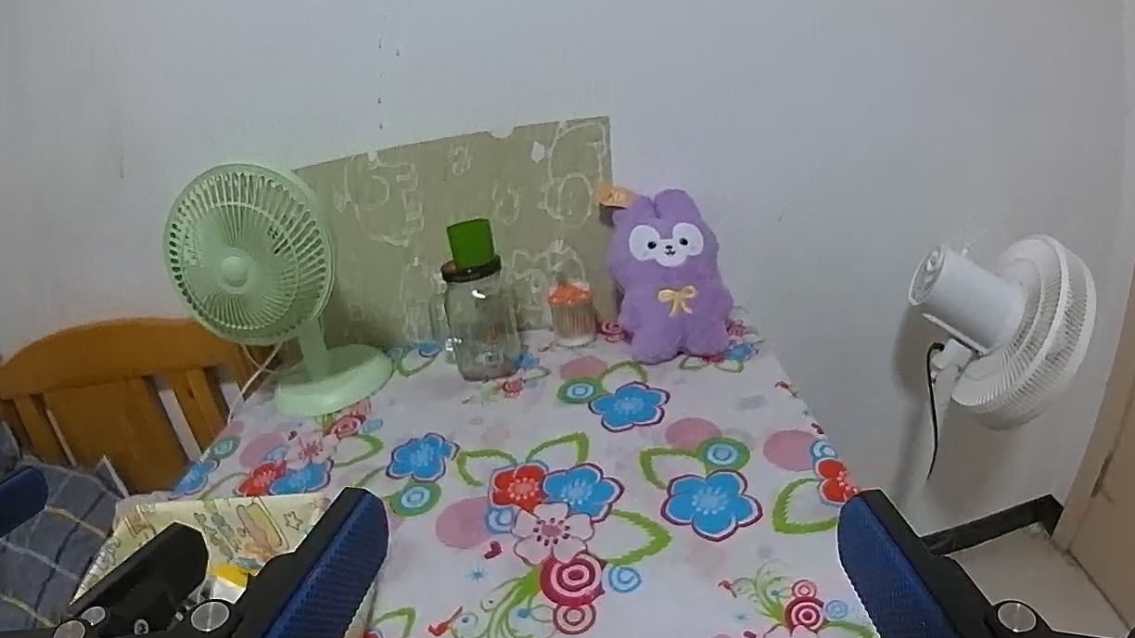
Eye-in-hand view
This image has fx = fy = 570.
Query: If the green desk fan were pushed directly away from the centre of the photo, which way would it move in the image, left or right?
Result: left
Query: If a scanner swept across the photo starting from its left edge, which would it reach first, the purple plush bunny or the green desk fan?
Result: the green desk fan
